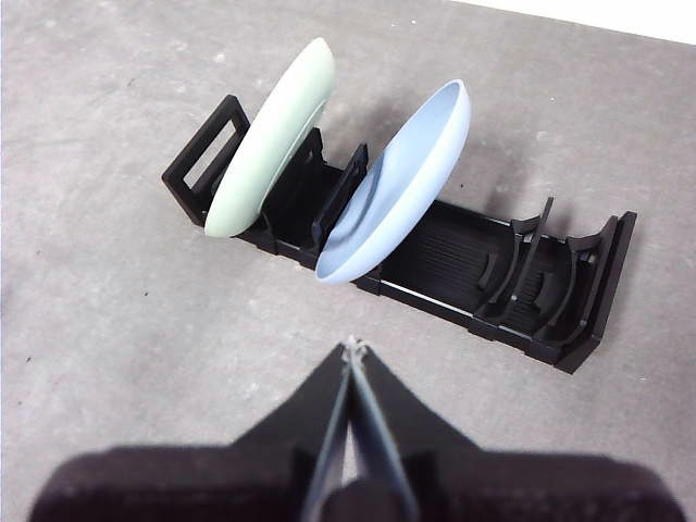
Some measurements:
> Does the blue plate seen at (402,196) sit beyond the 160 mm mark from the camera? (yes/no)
yes
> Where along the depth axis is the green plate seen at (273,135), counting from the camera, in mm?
334 mm
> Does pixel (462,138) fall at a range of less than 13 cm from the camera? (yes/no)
no
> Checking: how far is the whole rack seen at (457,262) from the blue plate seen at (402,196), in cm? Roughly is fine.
17 cm
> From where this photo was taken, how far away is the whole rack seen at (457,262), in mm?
462 mm
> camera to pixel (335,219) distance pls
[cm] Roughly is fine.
47 cm
